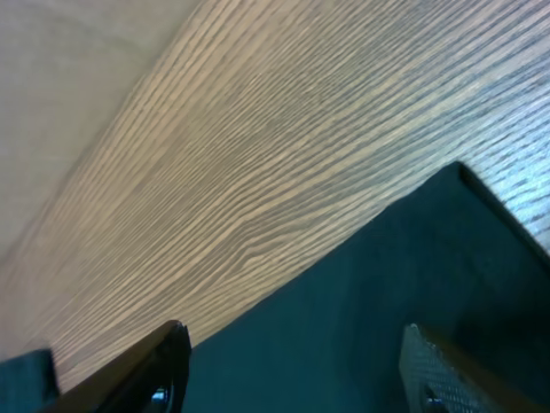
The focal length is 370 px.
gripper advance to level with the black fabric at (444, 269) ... 5.0 centimetres.
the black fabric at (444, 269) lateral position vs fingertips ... 5.8 centimetres to the right.
